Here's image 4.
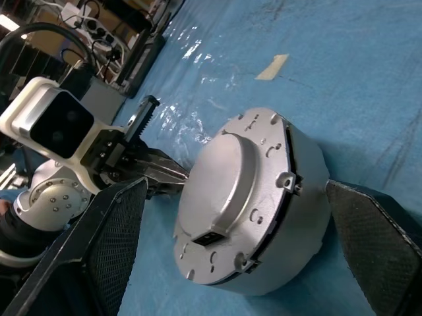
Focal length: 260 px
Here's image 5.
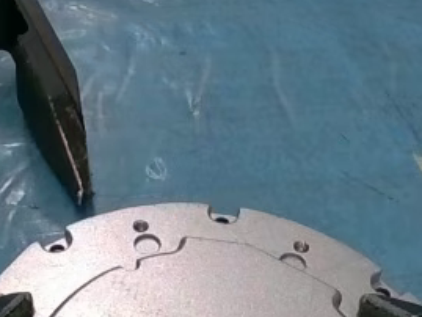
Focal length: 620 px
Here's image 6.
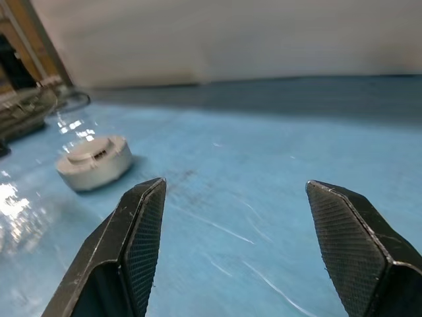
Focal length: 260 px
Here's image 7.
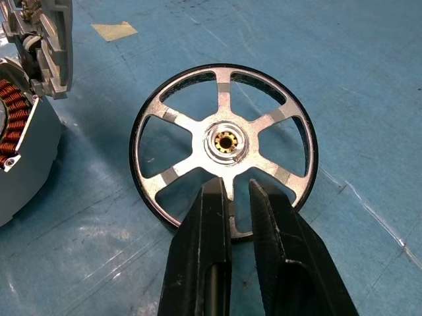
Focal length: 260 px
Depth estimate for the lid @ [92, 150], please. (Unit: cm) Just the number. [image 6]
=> 33.4
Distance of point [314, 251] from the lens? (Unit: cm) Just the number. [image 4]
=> 10.2
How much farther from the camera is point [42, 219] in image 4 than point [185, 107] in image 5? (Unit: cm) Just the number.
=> 4.1
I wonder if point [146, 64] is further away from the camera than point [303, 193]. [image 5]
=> Yes.
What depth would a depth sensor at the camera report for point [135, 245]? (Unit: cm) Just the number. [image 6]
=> 6.7
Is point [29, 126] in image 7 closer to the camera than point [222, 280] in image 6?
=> Yes.
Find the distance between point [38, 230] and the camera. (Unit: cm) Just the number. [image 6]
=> 30.6
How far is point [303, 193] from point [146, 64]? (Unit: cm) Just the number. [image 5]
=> 8.5
